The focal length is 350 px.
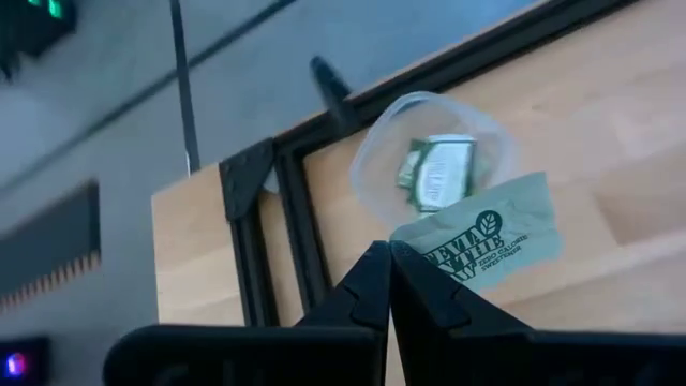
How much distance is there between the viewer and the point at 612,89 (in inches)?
8.94

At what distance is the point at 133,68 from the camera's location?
186.3cm

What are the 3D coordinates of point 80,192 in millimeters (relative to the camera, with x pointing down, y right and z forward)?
(-22, -1401, 1813)

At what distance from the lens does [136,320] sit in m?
1.463

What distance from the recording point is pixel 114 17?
2067 millimetres

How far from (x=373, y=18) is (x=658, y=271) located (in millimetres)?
1301

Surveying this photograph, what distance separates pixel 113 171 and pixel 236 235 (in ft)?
5.915

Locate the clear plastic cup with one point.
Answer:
(430, 161)

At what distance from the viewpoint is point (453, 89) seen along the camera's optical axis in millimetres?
272

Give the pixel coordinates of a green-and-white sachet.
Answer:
[488,235]

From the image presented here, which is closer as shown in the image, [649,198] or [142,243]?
[649,198]

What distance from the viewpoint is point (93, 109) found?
6.338 feet

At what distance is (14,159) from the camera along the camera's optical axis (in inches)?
85.87

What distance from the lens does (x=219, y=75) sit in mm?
1563

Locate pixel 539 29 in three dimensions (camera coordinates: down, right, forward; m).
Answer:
(-0.118, 0.136, 0.242)

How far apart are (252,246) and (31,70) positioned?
304.6 centimetres

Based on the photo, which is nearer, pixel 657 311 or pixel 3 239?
pixel 657 311

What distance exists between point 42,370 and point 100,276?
0.545 m

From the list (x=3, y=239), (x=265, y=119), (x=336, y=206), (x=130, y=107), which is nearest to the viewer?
(x=336, y=206)
